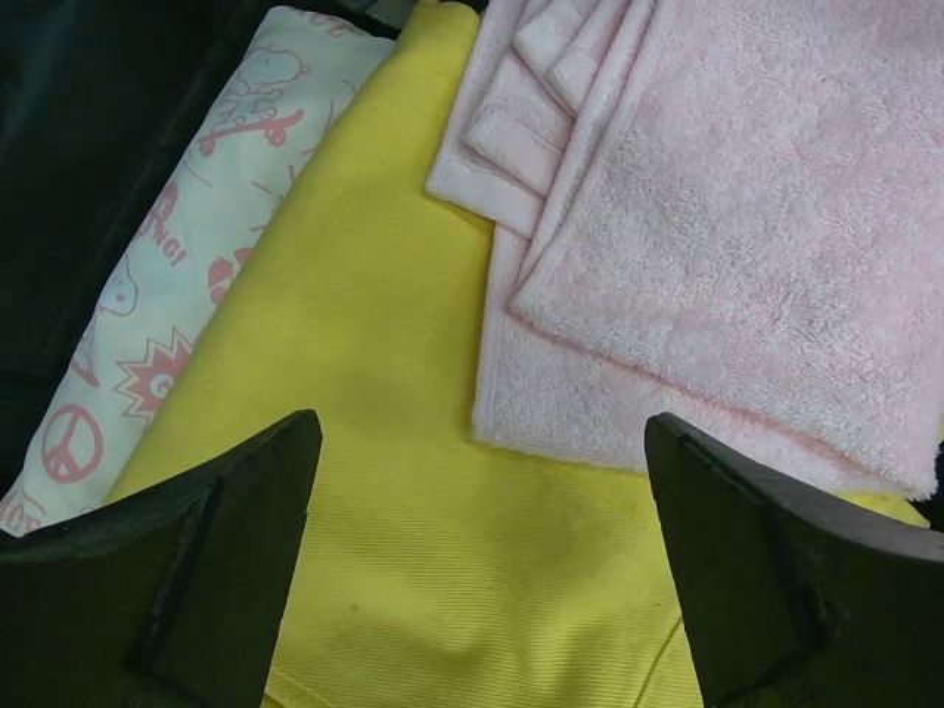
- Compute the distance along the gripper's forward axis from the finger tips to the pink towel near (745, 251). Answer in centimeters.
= 6.8
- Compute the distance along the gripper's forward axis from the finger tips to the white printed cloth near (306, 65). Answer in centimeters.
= 16.6
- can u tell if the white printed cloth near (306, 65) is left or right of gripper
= left
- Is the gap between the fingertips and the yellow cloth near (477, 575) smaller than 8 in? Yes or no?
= yes
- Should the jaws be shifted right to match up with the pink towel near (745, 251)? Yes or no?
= yes
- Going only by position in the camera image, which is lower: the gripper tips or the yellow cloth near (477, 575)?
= the yellow cloth near (477, 575)
